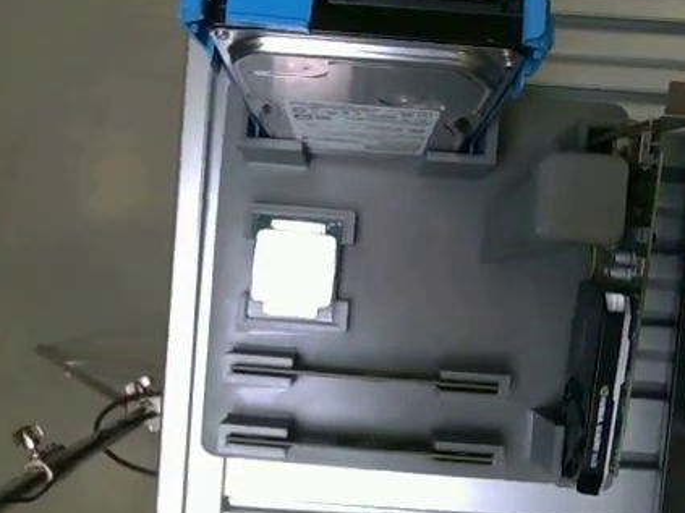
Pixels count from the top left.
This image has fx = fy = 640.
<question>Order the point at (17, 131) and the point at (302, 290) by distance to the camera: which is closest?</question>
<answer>The point at (302, 290)</answer>
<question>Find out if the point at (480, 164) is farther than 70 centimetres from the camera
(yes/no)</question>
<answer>No</answer>
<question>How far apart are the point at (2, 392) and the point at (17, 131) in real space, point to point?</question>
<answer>51.4 centimetres</answer>
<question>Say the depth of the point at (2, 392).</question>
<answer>123.3 centimetres</answer>
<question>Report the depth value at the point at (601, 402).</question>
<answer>26.4 centimetres</answer>
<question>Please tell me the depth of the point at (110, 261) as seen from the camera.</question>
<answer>124.5 centimetres</answer>
